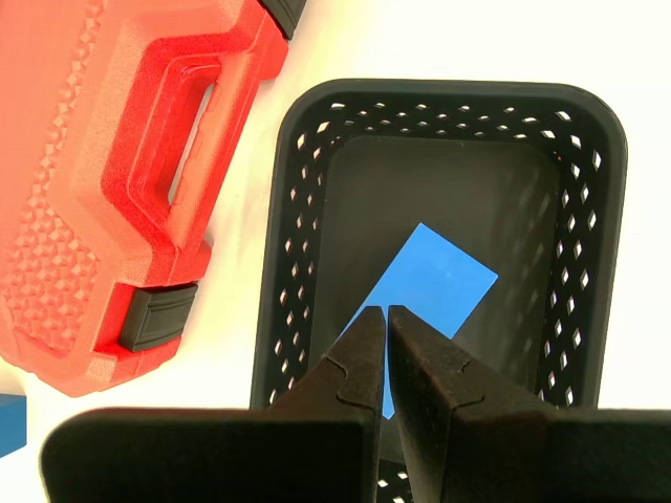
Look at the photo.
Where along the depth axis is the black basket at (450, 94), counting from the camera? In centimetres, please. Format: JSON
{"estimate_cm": 16.7}
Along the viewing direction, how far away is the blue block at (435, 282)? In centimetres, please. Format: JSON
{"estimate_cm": 17.1}
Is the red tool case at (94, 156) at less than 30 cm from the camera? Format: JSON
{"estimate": true}
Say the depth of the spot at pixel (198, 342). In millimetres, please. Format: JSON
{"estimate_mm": 253}
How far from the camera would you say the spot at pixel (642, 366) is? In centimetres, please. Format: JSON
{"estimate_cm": 20.4}
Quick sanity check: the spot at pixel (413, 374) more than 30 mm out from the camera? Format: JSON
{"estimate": true}
